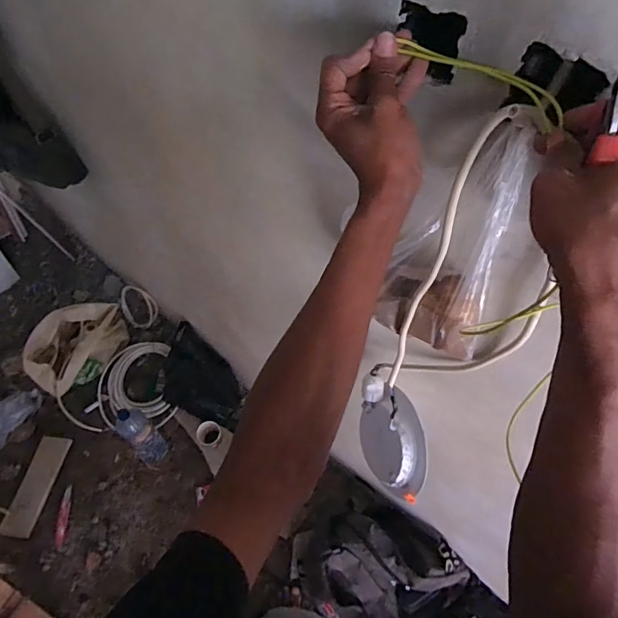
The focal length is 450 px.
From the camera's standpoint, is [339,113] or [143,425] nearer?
[339,113]

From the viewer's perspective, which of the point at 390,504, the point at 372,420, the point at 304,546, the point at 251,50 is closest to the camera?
the point at 251,50

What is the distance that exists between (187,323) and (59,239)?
0.78m

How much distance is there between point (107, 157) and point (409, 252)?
1689 mm

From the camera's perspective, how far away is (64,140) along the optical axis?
1.05m

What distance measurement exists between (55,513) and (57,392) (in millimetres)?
362

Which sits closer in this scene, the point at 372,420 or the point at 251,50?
the point at 251,50

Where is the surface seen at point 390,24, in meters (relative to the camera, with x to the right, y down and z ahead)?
(0.068, -0.237, 0.362)

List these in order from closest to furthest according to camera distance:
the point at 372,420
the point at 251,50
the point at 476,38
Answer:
the point at 476,38
the point at 251,50
the point at 372,420

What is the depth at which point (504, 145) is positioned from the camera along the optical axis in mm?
369

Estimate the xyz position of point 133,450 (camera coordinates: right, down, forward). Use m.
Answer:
(-0.561, 0.447, 1.465)

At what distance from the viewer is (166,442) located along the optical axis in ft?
5.01

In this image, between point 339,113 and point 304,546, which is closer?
point 339,113

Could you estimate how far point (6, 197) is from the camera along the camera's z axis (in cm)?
171.3

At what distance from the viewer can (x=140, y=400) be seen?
1.53 m

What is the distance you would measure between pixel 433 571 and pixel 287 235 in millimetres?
877

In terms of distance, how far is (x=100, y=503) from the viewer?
4.610 ft

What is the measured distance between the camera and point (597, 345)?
0.27 m

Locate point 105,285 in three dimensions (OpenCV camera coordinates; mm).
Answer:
(-821, -100, 1810)

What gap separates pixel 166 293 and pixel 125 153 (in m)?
0.67

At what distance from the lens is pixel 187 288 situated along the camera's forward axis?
148.4 cm

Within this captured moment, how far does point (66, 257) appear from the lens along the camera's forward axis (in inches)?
73.65

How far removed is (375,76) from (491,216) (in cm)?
15.8
